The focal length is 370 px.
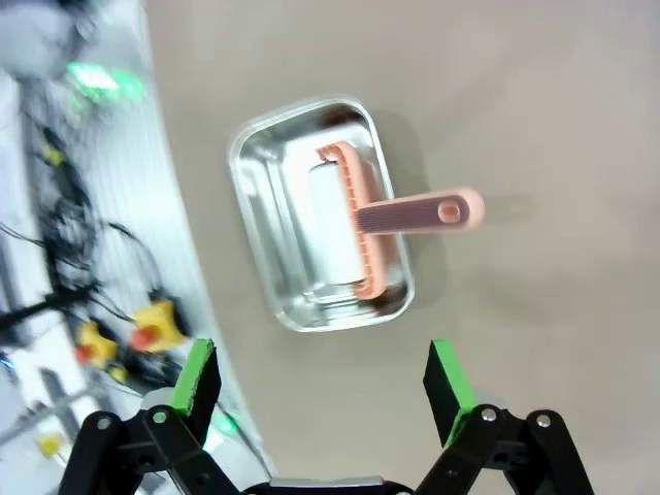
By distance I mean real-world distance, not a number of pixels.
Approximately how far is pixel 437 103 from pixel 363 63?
7.9 cm

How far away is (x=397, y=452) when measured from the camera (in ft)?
1.275

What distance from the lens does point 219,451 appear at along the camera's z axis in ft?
2.027

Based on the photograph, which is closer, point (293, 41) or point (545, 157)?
point (545, 157)

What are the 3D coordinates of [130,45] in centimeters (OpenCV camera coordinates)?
(-35.8, -37.3, 52.6)

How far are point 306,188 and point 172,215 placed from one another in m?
0.340

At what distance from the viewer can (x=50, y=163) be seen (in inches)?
24.31

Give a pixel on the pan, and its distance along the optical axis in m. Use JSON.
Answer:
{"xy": [319, 217], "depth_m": 0.332}

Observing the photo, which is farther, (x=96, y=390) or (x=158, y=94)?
(x=96, y=390)

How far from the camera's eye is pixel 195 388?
105mm

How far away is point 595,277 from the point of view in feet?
0.957

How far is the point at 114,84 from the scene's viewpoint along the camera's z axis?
1.798ft

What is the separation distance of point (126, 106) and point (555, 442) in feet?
2.417

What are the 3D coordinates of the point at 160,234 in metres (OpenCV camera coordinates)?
(-0.301, -0.035, 0.612)

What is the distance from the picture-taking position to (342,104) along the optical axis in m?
0.280

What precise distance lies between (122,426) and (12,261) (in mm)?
1057

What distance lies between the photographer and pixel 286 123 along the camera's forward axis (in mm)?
306

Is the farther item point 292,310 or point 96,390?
point 96,390
